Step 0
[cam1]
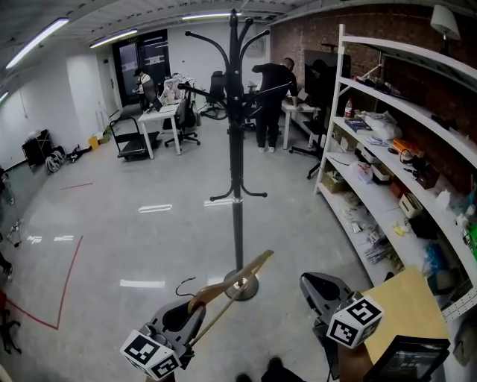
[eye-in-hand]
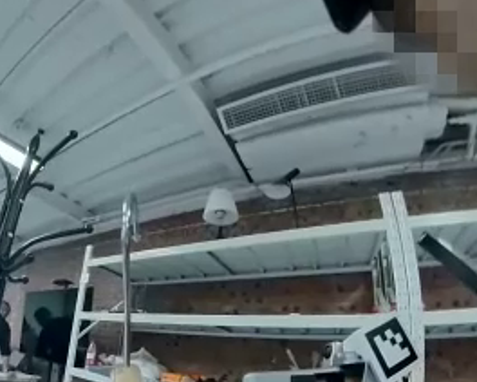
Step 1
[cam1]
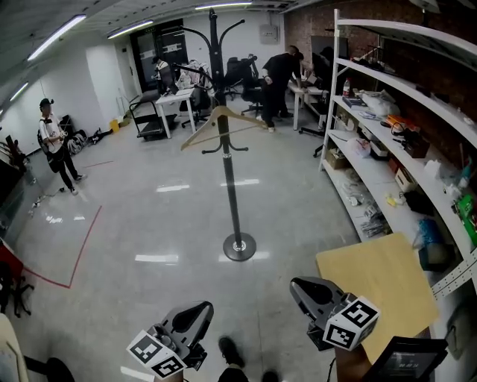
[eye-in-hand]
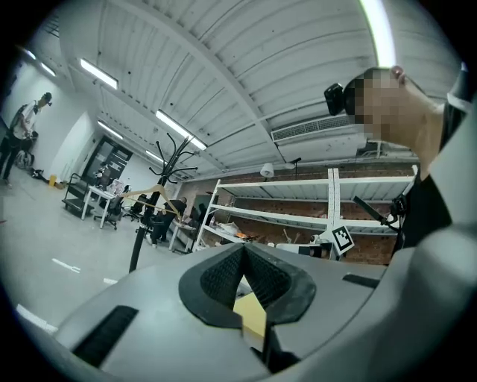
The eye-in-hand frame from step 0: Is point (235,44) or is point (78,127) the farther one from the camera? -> point (78,127)
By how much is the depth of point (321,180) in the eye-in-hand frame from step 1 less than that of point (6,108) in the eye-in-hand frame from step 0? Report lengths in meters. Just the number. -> 0.62
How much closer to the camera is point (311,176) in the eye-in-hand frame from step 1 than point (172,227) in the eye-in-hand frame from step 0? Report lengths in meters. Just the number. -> 0.81
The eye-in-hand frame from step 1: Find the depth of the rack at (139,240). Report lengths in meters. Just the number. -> 0.57
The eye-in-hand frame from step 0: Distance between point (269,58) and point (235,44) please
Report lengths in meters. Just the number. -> 0.23
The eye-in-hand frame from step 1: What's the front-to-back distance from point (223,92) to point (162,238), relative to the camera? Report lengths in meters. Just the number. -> 1.46
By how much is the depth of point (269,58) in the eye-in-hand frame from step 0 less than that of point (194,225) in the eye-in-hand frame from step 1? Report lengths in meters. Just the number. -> 1.23
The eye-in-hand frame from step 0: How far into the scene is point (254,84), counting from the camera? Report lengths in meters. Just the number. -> 2.00
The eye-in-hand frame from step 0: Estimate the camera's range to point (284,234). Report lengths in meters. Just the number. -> 1.54
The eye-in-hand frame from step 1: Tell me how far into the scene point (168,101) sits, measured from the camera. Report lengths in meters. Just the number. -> 1.66
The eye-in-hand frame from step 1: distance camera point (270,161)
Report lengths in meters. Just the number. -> 2.73
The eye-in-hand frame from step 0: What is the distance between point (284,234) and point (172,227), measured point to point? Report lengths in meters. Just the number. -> 1.37
